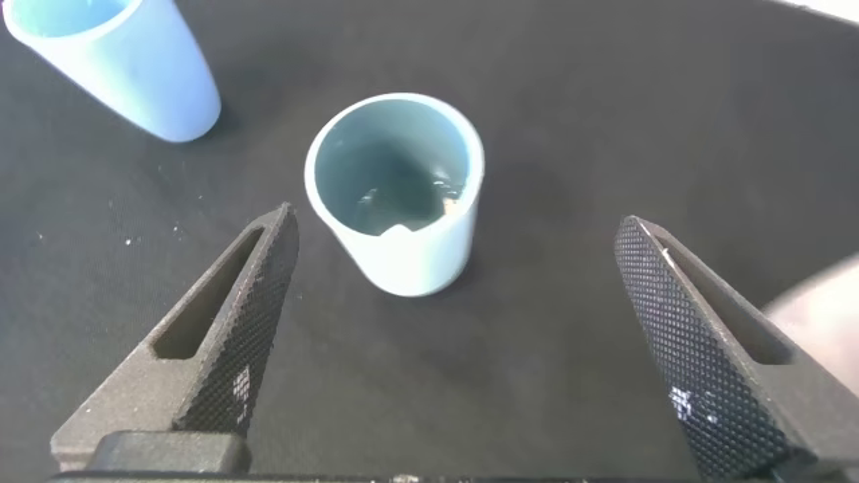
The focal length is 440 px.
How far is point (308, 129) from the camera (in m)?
0.32
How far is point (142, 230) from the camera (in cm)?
29.2
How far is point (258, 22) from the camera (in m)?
0.36
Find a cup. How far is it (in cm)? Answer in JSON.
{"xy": [395, 156], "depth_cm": 23.1}
